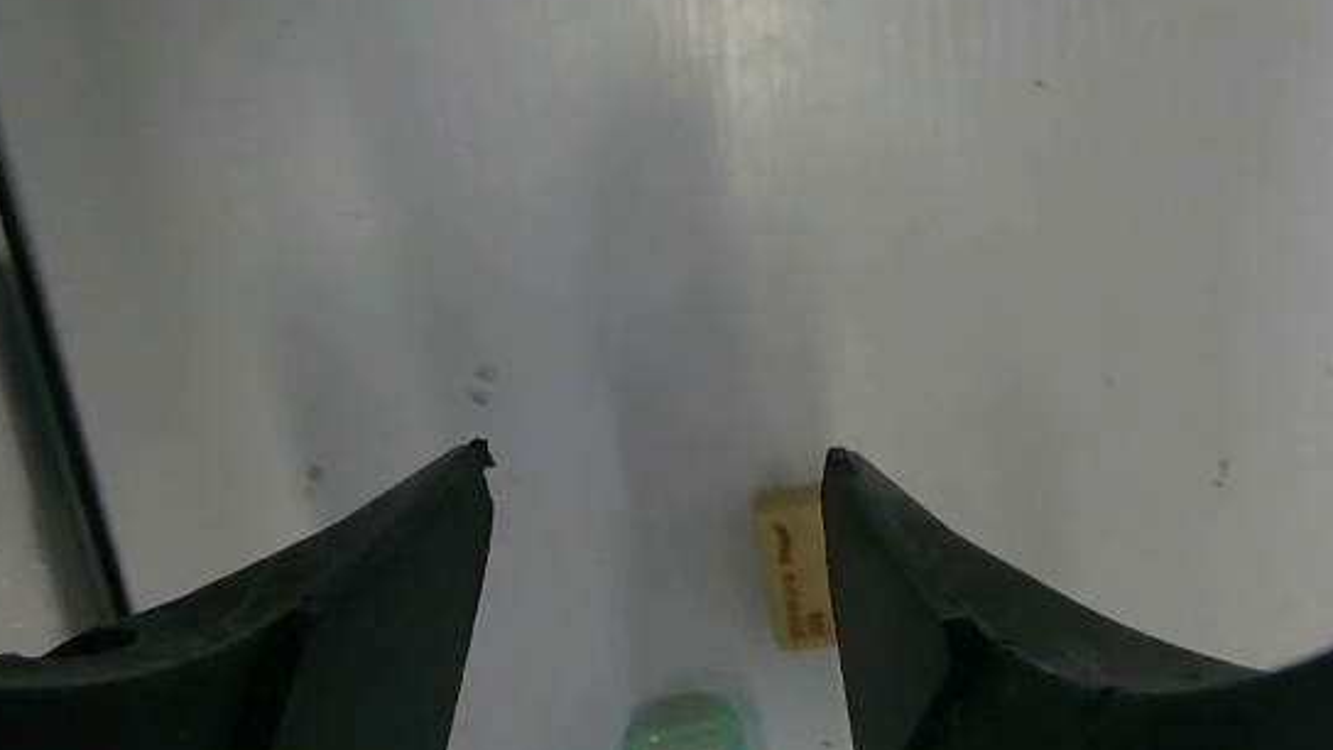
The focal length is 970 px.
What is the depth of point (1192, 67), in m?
0.188
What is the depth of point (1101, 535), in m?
0.210
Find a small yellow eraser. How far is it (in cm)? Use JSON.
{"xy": [792, 535], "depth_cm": 19.6}
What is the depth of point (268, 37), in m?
0.180
